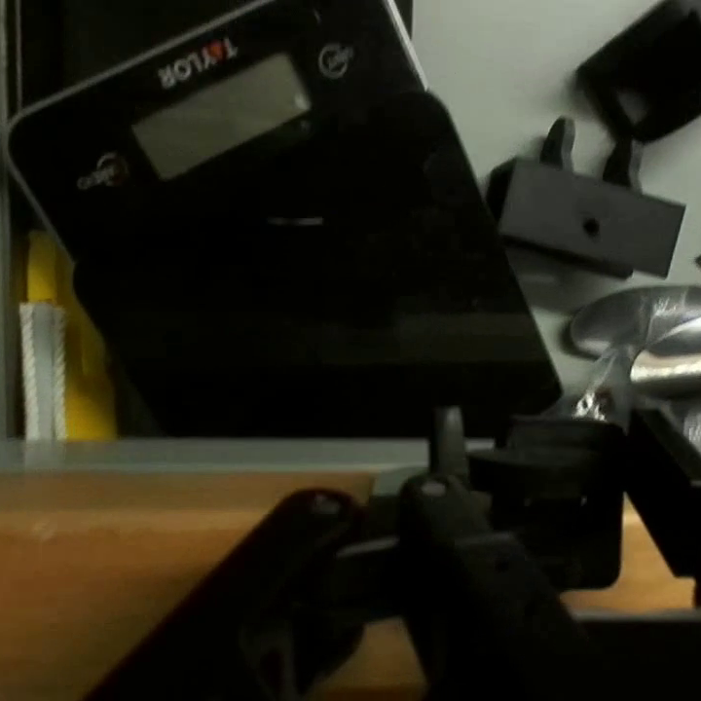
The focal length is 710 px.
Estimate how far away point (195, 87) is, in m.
0.252
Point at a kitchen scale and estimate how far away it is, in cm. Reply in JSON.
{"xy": [244, 176], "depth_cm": 26.0}
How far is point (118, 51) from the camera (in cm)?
25.3
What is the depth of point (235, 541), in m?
0.162
